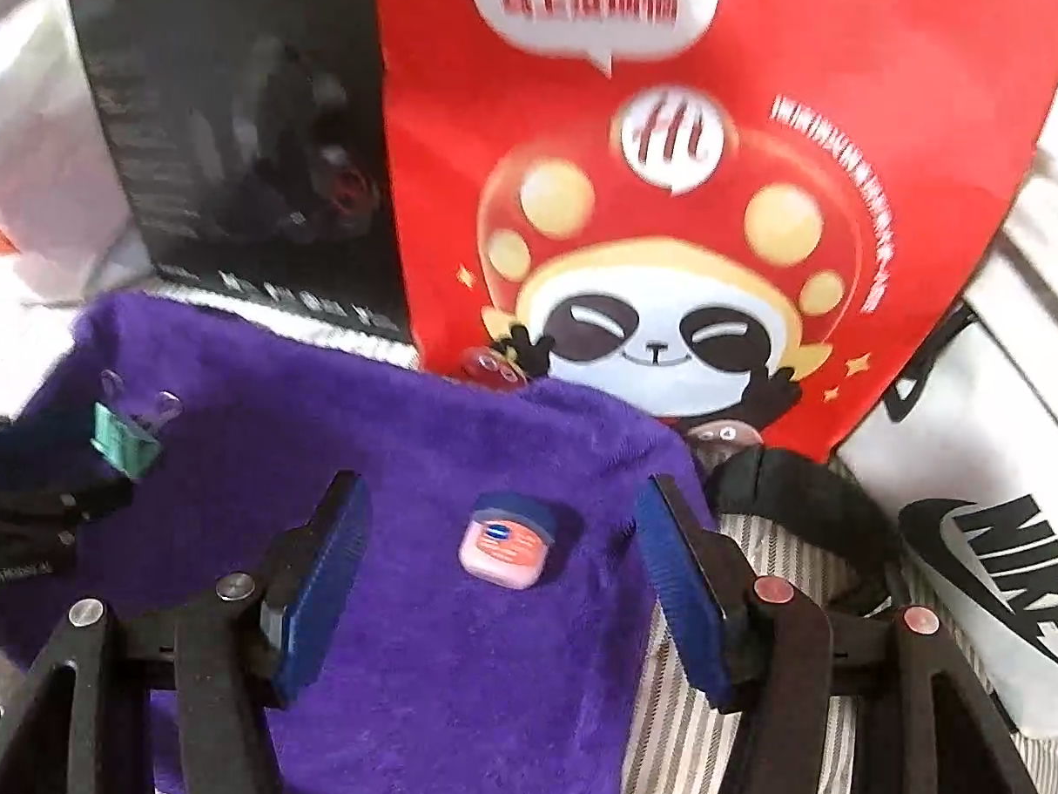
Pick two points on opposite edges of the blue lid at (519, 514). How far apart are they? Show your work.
Real span ≈ 3.4 cm
Edge pixels: (477, 500), (555, 526)
Span in the image = sqrt((555 - 477)^2 + (526 - 500)^2) = 82 px
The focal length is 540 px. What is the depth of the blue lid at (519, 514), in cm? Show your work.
Depth = focal length * real span / span in the image = 540 * 3.4 / 82 = 22.4 cm
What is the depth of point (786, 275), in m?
0.172
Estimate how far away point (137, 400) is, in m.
0.256
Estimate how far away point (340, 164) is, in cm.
21.8
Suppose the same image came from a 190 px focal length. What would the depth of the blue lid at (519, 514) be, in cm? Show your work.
Depth = focal length * real span / span in the image = 190 * 3.4 / 82 = 7.9 cm
